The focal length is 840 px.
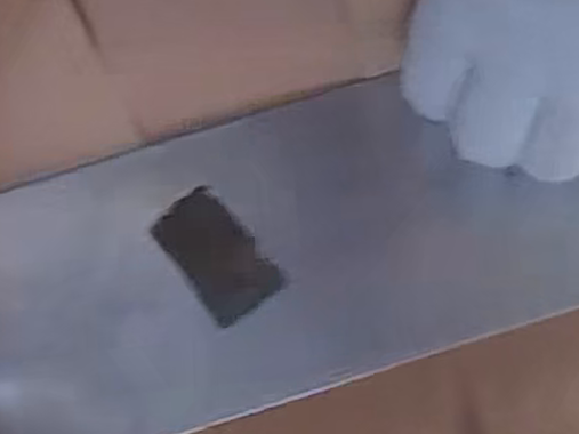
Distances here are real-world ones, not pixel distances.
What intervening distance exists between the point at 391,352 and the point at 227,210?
0.244 ft

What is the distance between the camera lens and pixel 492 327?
0.27m

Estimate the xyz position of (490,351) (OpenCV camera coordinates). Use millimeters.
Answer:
(65, 43, 267)

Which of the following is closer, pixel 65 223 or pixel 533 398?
pixel 533 398

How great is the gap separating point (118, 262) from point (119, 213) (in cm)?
1.7

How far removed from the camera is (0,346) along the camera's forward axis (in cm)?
30.1

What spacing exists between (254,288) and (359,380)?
0.05m

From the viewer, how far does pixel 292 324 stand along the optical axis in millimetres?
280

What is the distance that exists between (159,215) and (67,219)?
0.113ft

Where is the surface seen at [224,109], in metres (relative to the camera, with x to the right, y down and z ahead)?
(-0.023, -0.039, 0.304)

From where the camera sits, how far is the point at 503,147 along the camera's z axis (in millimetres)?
250

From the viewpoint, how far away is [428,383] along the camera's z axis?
26.8 cm

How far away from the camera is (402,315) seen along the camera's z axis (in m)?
0.28

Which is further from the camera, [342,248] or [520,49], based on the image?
[342,248]

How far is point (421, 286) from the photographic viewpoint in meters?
0.28

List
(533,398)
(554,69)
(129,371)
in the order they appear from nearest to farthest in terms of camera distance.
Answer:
1. (554,69)
2. (533,398)
3. (129,371)

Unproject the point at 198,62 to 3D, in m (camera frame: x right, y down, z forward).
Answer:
(-0.031, -0.054, 0.295)

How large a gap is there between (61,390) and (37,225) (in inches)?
2.34

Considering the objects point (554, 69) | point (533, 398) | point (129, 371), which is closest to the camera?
point (554, 69)

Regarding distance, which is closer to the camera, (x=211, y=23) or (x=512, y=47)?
(x=512, y=47)

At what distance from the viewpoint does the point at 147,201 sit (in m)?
0.30

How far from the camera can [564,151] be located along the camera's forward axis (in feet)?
0.79

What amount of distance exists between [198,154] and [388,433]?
116mm
